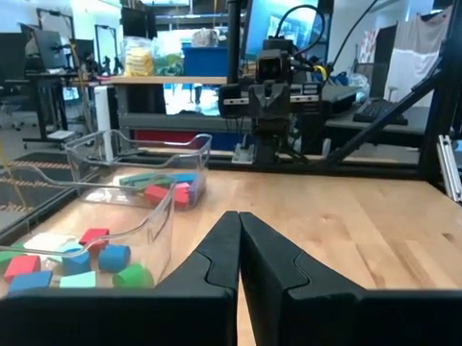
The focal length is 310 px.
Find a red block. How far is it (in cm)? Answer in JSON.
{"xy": [25, 264], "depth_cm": 33.0}
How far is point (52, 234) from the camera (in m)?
0.47
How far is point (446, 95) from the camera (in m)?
0.63
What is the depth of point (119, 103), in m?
2.47
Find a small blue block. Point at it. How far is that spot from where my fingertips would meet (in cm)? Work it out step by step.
Where the fingertips would meet: pixel (237, 231), depth ≈ 11.0 cm
Small blue block: pixel (115, 256), depth ≈ 30.2 cm
Forward = object depth - fingertip depth = 30.2 - 11.0 = 19.2 cm
Right of the fingertips ≈ -10.1 cm
Down from the fingertips ≈ 5.8 cm
Straight-line distance = √(forward² + right² + down²) = √(19.2² + (-10.1)² + 5.8²) = 22.5 cm
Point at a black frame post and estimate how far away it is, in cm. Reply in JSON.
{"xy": [457, 46], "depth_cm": 59.2}
